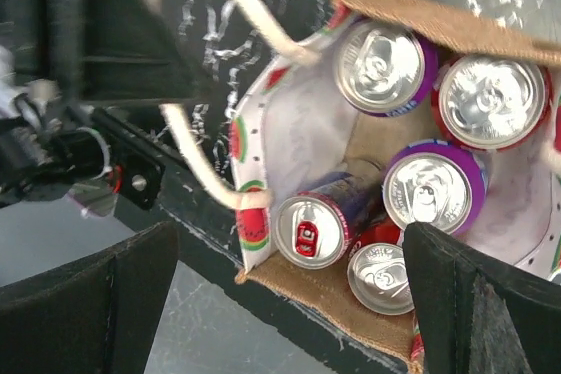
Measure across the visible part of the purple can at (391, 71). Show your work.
True size ≈ 6.0 cm
Endpoints: (335, 58), (432, 82)
Size in the image = √((432 - 335)² + (82 - 58)²) = 100 px
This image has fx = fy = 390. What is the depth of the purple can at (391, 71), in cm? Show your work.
Distance = focal length × true size / size in the image = 390 × 6.0 / 100 = 23.4 cm
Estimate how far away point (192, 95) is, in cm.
23.3
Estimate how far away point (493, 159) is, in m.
0.32
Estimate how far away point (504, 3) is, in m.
0.30
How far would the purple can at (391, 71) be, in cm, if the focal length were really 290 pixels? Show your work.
Distance = focal length × true size / size in the image = 290 × 6.0 / 100 = 17.4 cm
